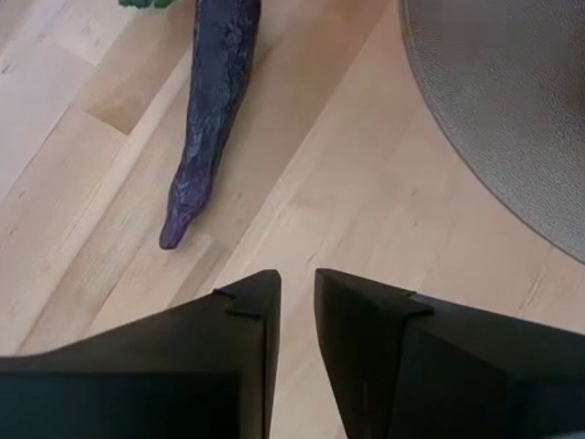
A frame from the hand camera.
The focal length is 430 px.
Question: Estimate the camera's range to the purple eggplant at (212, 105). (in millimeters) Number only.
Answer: 233

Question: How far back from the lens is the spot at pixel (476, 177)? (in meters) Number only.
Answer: 0.242

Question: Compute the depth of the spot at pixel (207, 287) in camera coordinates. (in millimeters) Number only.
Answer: 230

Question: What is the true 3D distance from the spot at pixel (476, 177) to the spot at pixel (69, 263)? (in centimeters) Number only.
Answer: 23.2

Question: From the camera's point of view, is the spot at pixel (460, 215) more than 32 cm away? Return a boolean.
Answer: False

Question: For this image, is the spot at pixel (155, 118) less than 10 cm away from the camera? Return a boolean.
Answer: False

